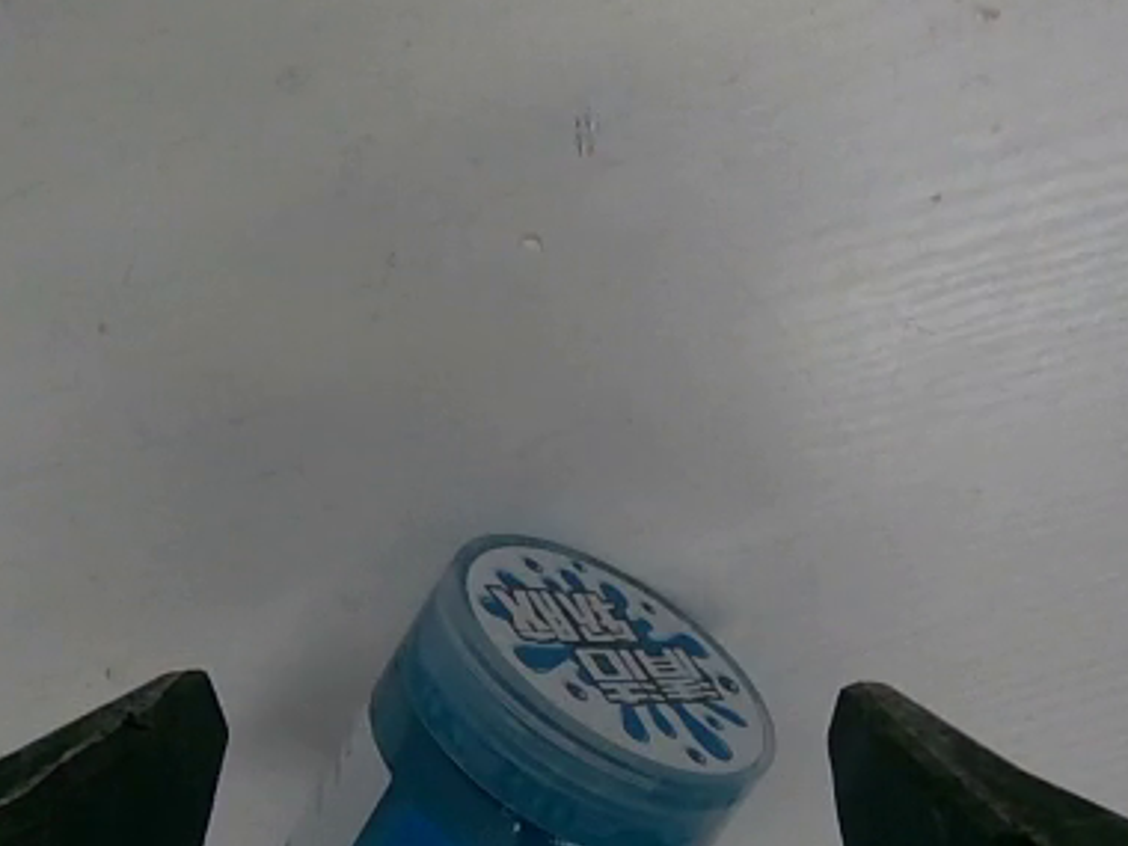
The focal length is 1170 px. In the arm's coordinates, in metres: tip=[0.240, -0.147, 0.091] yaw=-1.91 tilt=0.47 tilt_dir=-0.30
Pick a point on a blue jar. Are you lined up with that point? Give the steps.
Blue jar: pixel (529, 799)
Where the gripper would land: (545, 495)
Gap right in the picture ≈ 0.000 m
Gap up in the picture ≈ -0.025 m
Picture right, in the arm's axes = (cos(yaw), sin(yaw)) = (cos(-1.91), sin(-1.91)) = (-0.333, -0.943)
Picture up, in the arm's axes = (-sin(yaw), cos(yaw)) = (0.943, -0.333)
Move = gap right × picture right + gap up × picture up = 0.000 × (-0.333, -0.943) + (-0.025) × (0.943, -0.333) = (-0.024, 0.008) m
Target = tip + move = (0.240, -0.147) + (-0.024, 0.008) = (0.216, -0.139) m
Distance to move = √((-0.024)² + 0.008²) = 0.025 m
Lined up (within 0.02 m)? 0.025 ≥ 0.02, so no
